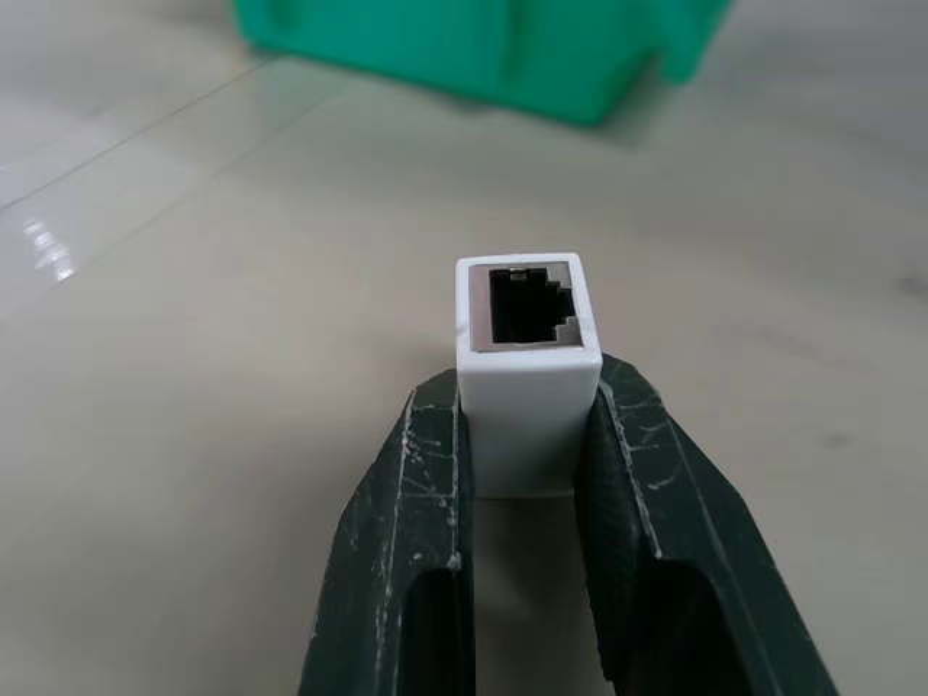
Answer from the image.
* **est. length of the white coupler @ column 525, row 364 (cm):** 4
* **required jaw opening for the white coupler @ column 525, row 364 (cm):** 2
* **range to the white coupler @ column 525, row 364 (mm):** 72
